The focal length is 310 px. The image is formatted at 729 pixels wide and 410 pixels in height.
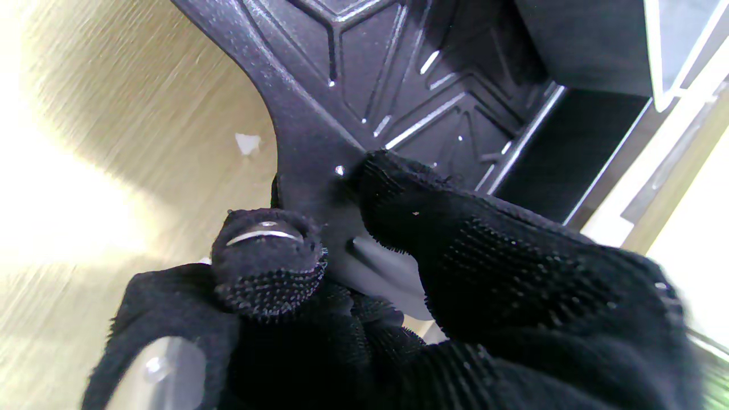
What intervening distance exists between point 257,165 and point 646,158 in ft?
1.74

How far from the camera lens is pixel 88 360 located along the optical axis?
0.16 metres

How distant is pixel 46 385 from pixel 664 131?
0.68m

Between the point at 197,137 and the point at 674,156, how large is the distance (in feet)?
1.89

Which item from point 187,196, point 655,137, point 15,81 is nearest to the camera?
point 15,81

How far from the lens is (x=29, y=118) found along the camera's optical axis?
0.11m

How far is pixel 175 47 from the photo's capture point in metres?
0.13

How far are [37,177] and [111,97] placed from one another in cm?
4.2

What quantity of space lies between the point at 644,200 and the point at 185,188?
0.55 metres

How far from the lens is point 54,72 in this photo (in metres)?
0.11

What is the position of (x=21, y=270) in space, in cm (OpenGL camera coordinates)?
(-14.0, -2.6, -12.8)

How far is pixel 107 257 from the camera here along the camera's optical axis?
148 mm

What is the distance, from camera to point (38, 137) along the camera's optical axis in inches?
4.52

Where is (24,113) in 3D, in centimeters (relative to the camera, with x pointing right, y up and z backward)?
(-11.9, 3.4, -11.0)

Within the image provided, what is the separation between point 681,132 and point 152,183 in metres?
0.61

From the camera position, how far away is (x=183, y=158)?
15.1 centimetres

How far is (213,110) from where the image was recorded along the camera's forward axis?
0.493ft

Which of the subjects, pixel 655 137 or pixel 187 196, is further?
pixel 655 137

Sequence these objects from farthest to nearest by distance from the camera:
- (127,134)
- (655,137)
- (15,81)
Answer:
(655,137)
(127,134)
(15,81)

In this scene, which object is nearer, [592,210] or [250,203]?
[250,203]

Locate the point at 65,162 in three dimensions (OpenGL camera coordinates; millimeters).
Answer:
(-115, 18, -123)

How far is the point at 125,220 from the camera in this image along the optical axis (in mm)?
147
